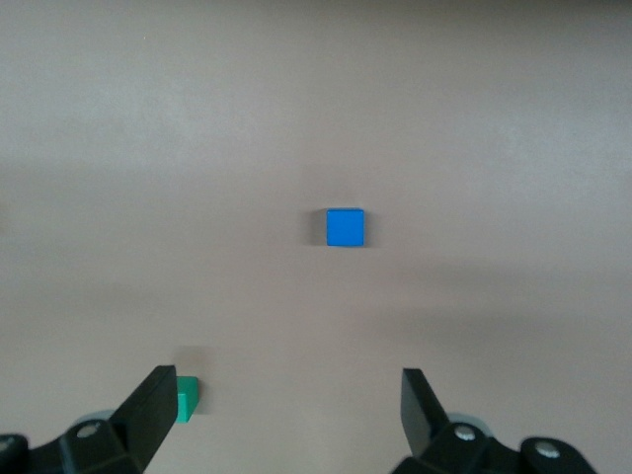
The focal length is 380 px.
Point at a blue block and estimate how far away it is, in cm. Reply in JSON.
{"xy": [346, 222], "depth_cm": 51.8}
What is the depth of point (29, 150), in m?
0.55
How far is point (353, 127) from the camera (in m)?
0.55
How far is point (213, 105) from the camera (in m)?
0.54
